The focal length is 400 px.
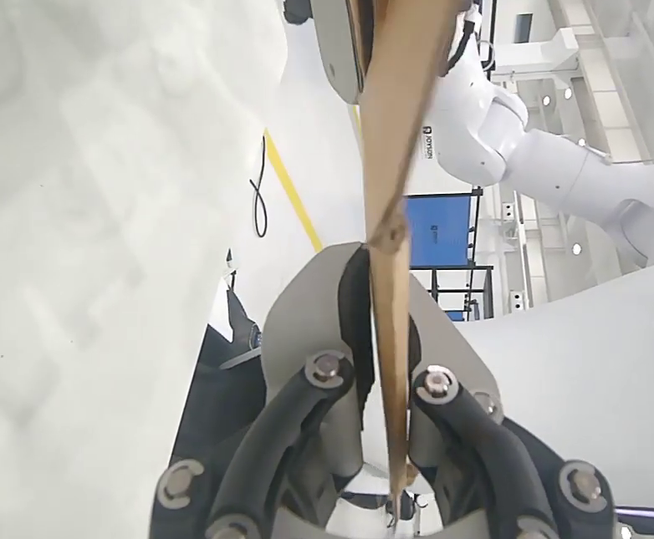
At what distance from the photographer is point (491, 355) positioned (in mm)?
410

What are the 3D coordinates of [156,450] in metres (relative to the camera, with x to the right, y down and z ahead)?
(-0.137, 0.146, 0.335)

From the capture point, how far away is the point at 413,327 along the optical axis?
0.106 meters

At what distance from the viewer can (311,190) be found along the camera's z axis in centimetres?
248.8

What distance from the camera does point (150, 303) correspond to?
1.104 ft

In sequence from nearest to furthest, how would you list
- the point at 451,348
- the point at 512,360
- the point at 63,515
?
the point at 451,348, the point at 63,515, the point at 512,360

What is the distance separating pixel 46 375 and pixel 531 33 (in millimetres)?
7233

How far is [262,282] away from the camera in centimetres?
185.6

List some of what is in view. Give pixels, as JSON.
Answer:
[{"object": "board", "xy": [396, 165]}]

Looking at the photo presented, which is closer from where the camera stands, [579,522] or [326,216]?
[579,522]

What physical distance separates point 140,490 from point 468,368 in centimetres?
31.8

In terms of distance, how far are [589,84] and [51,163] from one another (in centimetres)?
648.0

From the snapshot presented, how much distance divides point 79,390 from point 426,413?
261 millimetres

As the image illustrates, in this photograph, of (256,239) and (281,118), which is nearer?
(256,239)

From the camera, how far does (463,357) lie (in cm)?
9.6

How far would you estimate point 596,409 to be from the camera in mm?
329

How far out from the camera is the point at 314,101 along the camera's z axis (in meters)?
2.527

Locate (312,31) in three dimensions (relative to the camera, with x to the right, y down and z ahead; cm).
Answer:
(-9.1, -147.1, 250.5)
